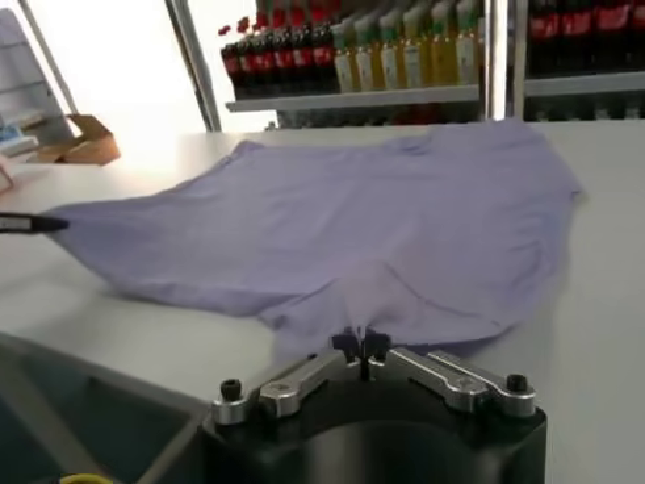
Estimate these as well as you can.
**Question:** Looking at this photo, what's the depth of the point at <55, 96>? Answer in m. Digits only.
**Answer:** 3.050

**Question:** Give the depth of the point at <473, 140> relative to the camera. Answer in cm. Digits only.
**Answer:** 62.8

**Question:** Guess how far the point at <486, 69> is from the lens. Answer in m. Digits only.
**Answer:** 1.017

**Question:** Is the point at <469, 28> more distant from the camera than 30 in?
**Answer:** Yes.

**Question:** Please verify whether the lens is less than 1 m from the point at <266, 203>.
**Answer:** Yes.

